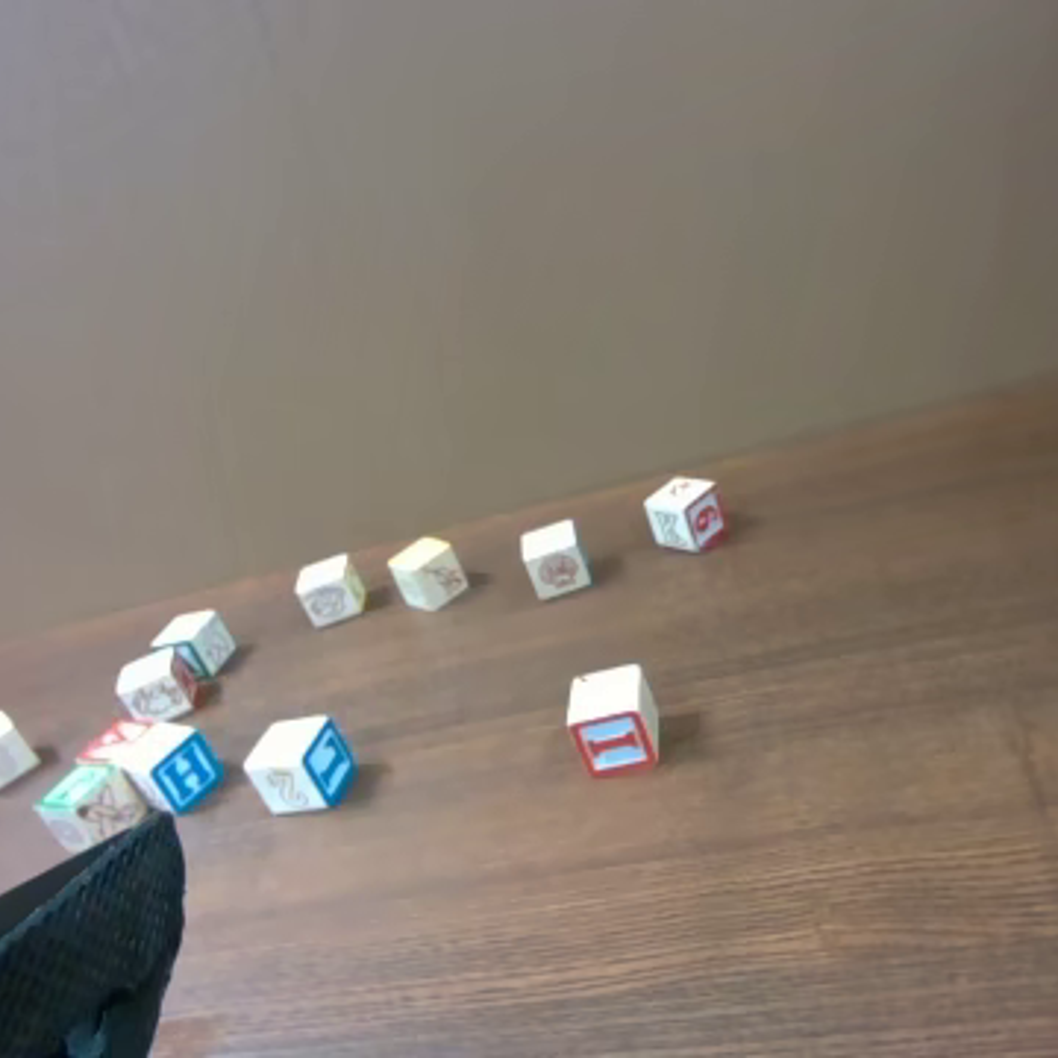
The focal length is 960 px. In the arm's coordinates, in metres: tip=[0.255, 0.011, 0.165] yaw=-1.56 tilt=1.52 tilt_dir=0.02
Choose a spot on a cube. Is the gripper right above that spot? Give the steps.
Cube: pixel (304, 765)
Going straight down, the gripper lands: below the image
Gap right in the image ≈ -0.199 m
Gap up in the image ≈ 0.248 m
Image right, in the arm's axes = (cos(yaw), sin(yaw)) = (cos(-1.56), sin(-1.56)) = (0.011, -1.000)
Image up, in the arm's axes = (-sin(yaw), cos(yaw)) = (1.000, 0.011)
Move = gap right × image right + gap up × image up = -0.199 × (0.011, -1.000) + 0.248 × (1.000, 0.011) = (0.246, 0.202) m
Target = tip + move = (0.255, 0.011) + (0.246, 0.202) = (0.501, 0.213) m
Distance to move = √(0.246² + 0.202²) = 0.318 m
Lined up (within 0.02 m)? 0.318 ≥ 0.02, so no
